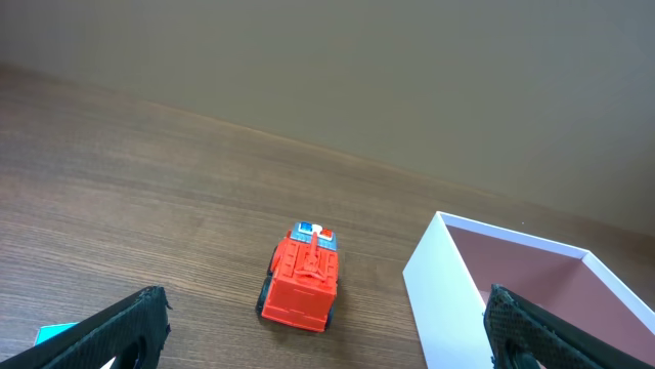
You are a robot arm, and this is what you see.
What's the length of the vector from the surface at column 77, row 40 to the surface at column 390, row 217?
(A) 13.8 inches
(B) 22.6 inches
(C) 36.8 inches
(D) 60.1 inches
(B)
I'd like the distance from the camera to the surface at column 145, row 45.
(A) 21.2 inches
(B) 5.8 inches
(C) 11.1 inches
(A)
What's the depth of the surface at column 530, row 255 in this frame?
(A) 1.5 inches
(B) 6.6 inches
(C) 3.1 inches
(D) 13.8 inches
(D)
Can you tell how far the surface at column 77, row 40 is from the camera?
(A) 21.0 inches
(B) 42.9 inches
(A)
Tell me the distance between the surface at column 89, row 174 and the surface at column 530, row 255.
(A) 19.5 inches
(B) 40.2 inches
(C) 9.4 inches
(A)
